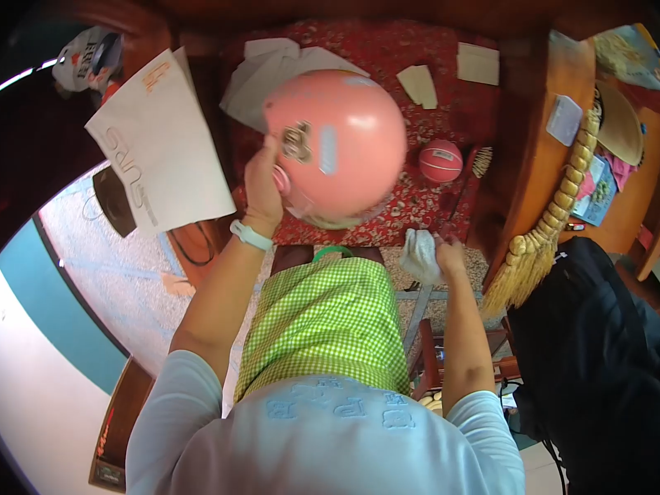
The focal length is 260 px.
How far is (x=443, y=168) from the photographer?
0.424 m

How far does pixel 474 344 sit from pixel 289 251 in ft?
1.867

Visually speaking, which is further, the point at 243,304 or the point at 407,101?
the point at 407,101

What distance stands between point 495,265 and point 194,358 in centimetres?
52.3

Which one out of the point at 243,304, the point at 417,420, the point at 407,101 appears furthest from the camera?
the point at 407,101

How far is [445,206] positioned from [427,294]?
0.932m

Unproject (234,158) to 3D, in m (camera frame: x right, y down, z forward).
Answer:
(-0.221, -0.203, 0.529)

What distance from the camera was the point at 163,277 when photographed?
155.3 cm

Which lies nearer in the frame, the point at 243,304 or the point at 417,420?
the point at 417,420

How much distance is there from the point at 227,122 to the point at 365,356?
1.835 feet

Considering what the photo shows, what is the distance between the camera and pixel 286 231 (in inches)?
25.37

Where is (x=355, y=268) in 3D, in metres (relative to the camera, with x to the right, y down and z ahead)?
(0.061, 0.050, 0.594)

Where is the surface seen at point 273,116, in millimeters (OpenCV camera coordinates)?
(-74, -168, 290)

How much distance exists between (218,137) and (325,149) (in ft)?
1.207

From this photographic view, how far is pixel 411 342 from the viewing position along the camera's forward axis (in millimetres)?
1713

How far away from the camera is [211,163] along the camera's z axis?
13.90 inches

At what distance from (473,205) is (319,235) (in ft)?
1.302

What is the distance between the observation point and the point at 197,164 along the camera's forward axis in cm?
35.7

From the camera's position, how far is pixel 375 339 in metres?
0.493

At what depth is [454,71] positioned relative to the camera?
1.201 feet

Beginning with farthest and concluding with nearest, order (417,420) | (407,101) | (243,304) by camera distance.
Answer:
(407,101), (243,304), (417,420)

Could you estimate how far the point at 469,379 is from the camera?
289 mm
